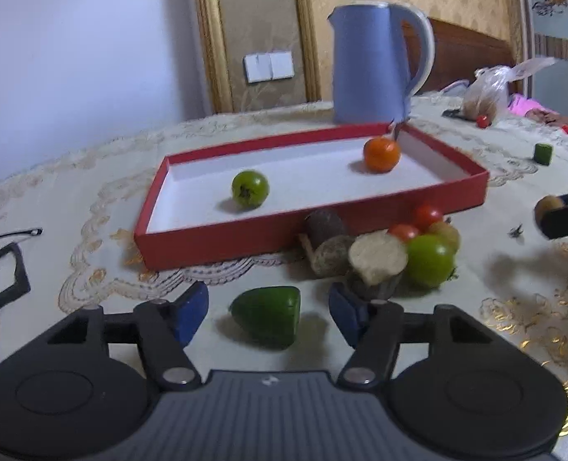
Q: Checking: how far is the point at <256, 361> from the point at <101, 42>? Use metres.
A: 0.999 metres
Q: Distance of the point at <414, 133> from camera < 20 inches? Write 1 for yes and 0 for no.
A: 1
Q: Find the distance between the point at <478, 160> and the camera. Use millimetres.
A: 351 millimetres
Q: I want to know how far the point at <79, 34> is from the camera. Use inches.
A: 25.1 inches
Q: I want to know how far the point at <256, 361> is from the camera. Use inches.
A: 5.9 inches
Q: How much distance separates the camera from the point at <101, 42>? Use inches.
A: 27.1 inches
